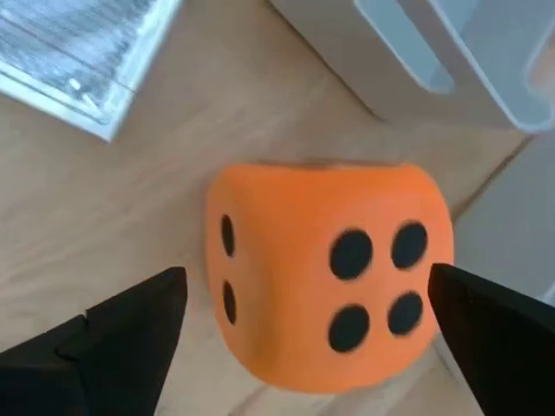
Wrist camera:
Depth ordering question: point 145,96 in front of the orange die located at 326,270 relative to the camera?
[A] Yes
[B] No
[B]
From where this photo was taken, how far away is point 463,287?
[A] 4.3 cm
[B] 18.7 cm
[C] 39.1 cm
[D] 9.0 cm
[D]
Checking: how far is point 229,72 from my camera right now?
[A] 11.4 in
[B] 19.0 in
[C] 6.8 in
[C]
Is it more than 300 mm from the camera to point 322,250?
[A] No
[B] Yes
[A]
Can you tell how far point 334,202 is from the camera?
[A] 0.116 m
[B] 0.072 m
[A]
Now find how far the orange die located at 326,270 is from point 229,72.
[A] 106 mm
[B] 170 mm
[A]
